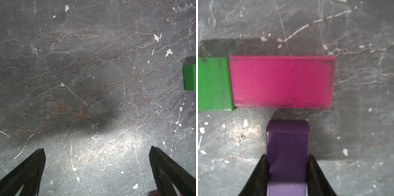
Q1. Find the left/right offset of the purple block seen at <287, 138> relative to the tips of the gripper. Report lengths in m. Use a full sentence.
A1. The horizontal offset in the image from the tool tip to the purple block seen at <287, 138> is 0.002 meters to the left.

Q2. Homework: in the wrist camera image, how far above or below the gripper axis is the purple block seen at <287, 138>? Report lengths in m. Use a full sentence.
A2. The end-effector-frame vertical offset from the gripper line to the purple block seen at <287, 138> comes out to 0.028 meters up.

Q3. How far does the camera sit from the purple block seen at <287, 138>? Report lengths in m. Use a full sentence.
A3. In this image, the depth of the purple block seen at <287, 138> is roughly 0.077 meters.

